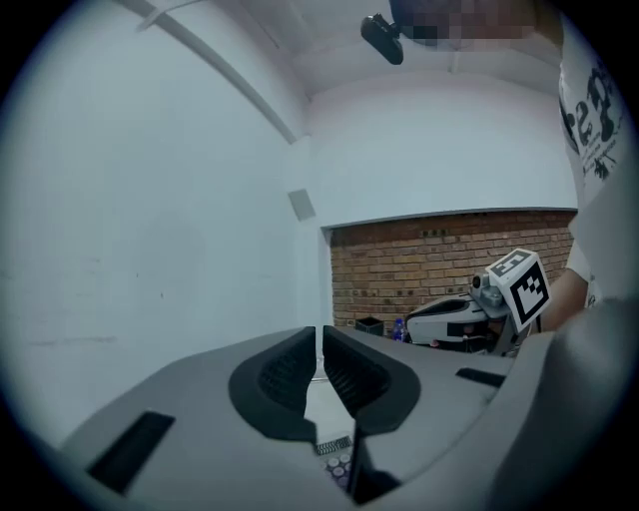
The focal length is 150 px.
The depth gap between the spot at 251,210 and the farther spot at 269,223 is 0.130 m.
Looking through the camera, the spot at 437,308 is about 0.194 m away.
Of the spot at 401,192 and the spot at 317,178, the more distant from the viewpoint is the spot at 317,178.
From the spot at 437,308 to the spot at 251,210 it is 0.856 m.
Relative to the camera, the spot at 446,240 sits at a depth of 0.951 m.
